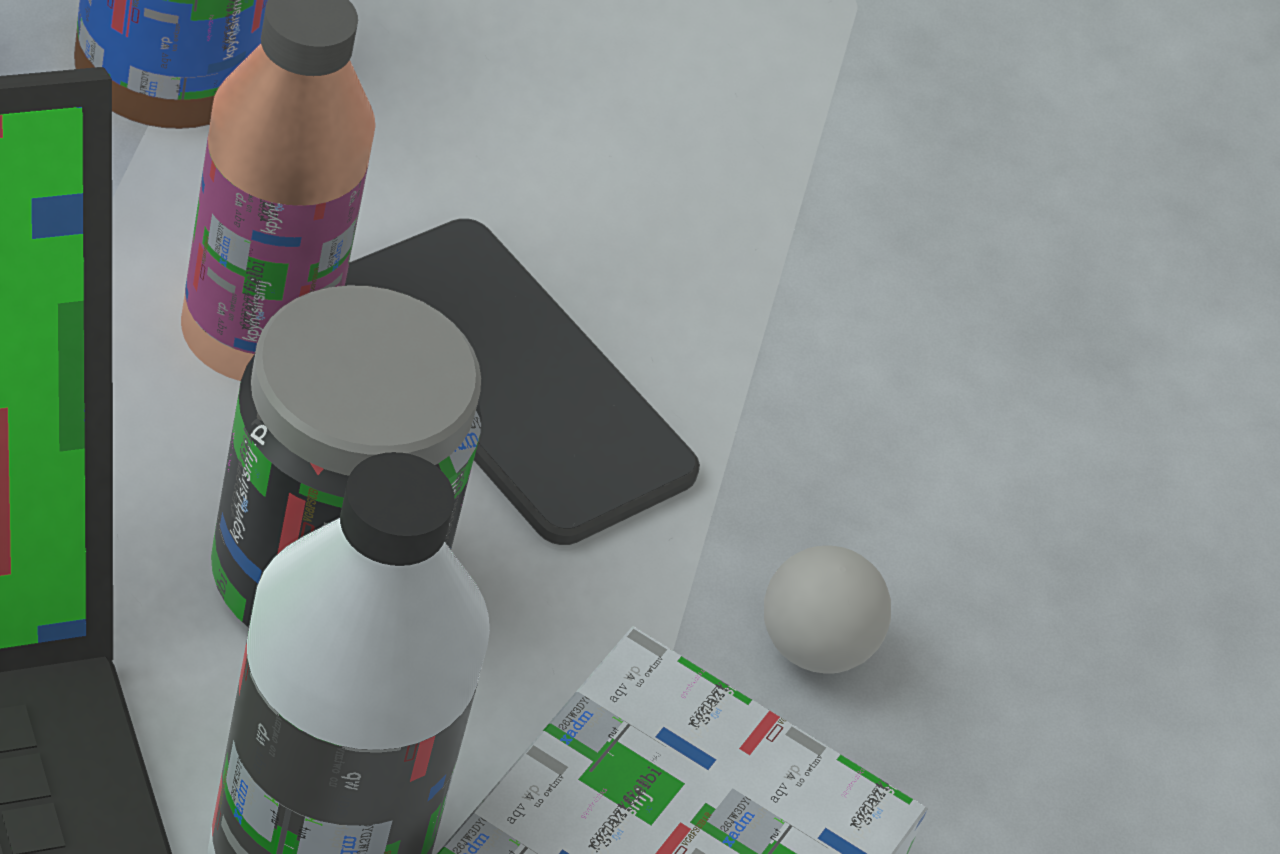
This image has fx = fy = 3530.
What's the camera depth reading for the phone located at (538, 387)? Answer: approx. 1239 millimeters
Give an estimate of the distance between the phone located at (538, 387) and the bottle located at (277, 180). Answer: approx. 137 millimeters
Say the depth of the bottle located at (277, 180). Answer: approx. 1152 millimeters
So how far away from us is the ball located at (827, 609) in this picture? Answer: approx. 1159 millimeters
